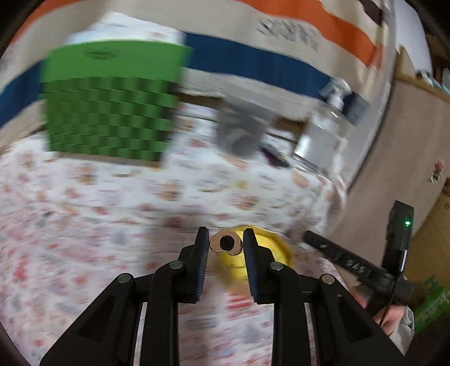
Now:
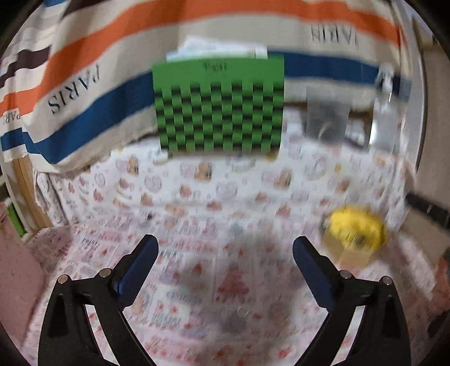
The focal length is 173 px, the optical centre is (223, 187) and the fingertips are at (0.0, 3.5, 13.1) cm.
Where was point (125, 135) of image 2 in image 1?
[26, 125]
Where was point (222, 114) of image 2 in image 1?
[98, 114]
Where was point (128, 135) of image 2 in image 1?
[28, 125]
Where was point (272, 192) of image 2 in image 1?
[158, 203]
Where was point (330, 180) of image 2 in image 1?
[232, 195]
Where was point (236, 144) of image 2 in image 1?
[113, 149]
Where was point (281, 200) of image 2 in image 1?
[168, 211]
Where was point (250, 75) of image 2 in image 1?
[137, 67]
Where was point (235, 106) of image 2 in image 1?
[114, 106]
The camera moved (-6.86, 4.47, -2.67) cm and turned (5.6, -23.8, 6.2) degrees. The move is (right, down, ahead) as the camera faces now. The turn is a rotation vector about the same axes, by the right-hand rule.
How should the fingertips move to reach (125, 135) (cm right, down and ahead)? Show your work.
In image 1: (26, 125)
Lens distortion: too large to triangulate
Depth by eye ≈ 26.9 cm
Right of the camera ≈ -18.0 cm
Down from the camera ≈ -9.6 cm
Offset = (right, down, depth) − fingertips = (-18.0, -9.6, 26.9) − (0.0, 3.5, 13.1) = (-18.0, -13.1, 13.8) cm
Between the fingers? no
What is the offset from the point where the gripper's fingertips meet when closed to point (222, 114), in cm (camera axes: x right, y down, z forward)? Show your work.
In image 1: (98, 114)
Lens distortion: too large to triangulate
Depth by eye ≈ 21.0 cm
Right of the camera ≈ -0.2 cm
Down from the camera ≈ -9.5 cm
Offset = (right, down, depth) − fingertips = (-0.2, -9.5, 21.0) − (0.0, 3.5, 13.1) = (-0.2, -13.0, 7.9) cm
Between the fingers? no
